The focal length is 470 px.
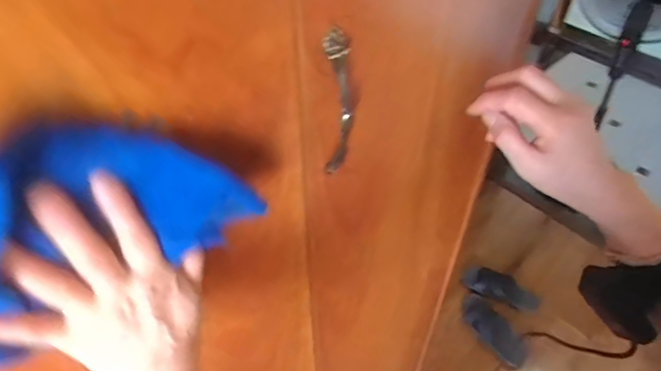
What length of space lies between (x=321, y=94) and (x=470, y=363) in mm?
1327

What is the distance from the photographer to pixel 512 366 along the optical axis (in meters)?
1.480

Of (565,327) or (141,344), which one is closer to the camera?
(141,344)

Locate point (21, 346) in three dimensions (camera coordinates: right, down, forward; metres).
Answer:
(-0.182, 0.095, 0.283)

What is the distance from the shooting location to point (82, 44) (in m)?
0.229

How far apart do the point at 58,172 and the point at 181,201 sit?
7.0 cm

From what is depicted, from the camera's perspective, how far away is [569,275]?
5.470 ft

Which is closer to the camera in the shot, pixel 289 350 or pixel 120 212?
pixel 120 212

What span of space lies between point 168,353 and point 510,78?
326 millimetres

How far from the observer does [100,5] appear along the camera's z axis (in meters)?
0.225

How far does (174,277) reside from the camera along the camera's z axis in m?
0.319

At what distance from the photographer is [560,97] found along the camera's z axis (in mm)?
354

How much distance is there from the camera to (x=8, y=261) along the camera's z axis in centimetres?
25.3

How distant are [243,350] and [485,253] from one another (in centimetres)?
137.1

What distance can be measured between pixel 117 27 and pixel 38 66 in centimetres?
4.2

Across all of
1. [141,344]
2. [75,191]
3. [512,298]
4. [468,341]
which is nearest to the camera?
[75,191]

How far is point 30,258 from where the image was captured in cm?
26.1

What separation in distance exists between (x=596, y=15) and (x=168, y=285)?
5.225 feet

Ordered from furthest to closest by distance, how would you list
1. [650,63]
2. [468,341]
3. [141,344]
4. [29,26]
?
[650,63] → [468,341] → [141,344] → [29,26]

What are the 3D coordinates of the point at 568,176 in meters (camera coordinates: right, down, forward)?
(0.187, -0.007, 0.368)

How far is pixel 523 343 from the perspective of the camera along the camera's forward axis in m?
1.499

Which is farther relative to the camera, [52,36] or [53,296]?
[53,296]

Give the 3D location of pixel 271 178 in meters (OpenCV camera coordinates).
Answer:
(-0.050, -0.006, 0.397)
